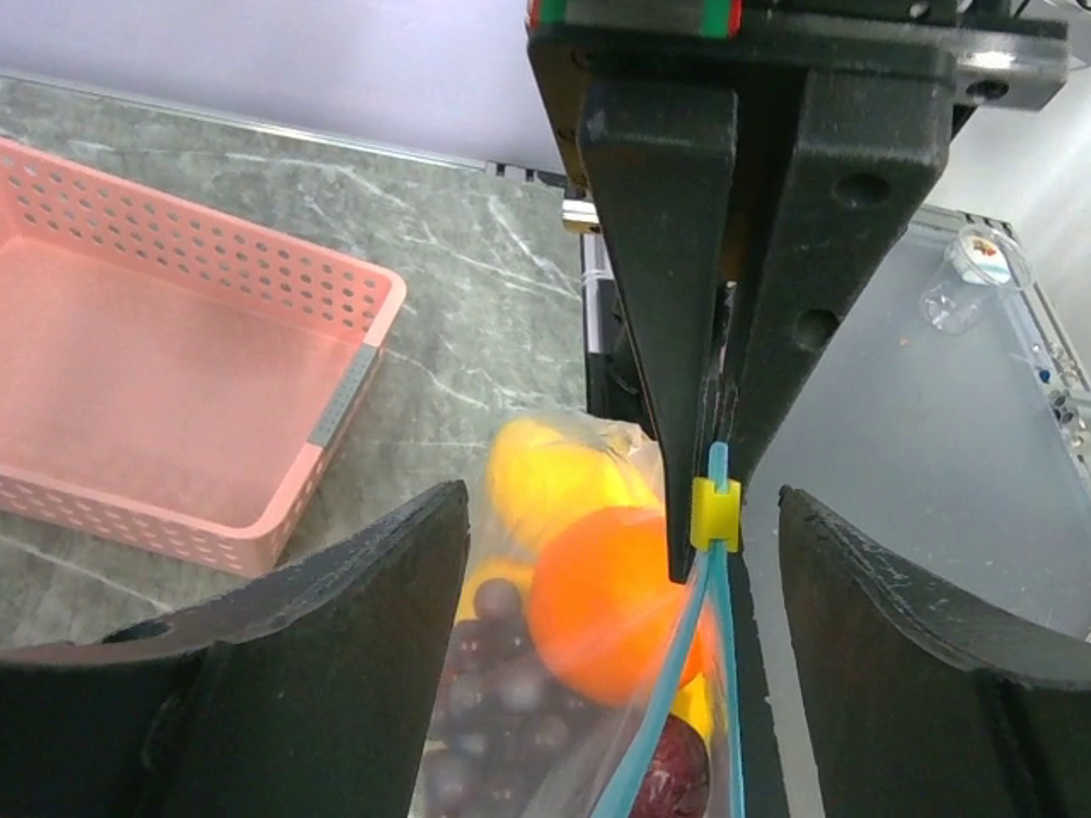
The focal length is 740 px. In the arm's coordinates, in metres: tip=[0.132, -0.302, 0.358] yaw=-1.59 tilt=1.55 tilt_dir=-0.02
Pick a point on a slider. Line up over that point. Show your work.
Slider: pixel (711, 513)
Spot straight below the gripper: (469, 802)
Offset right in the picture: about 0.020 m
Offset up in the picture: about 0.000 m
Picture right, in the arm's axes = (cos(yaw), sin(yaw)) = (cos(-1.59), sin(-1.59)) = (-0.019, -1.000)
Picture up, in the arm's axes = (-sin(yaw), cos(yaw)) = (1.000, -0.019)
Move = offset right * picture right + offset up * picture up = 0.020 * (-0.019, -1.000) + 0.000 * (1.000, -0.019) = (0.000, -0.020) m
Goal = tip + move = (0.132, -0.302) + (0.000, -0.020) = (0.132, -0.322) m
Distance to move = sqrt(0.000^2 + (-0.020)^2) = 0.02000 m
Lined up before moving (within 0.02 m)? 0.02000 >= 0.02, so no
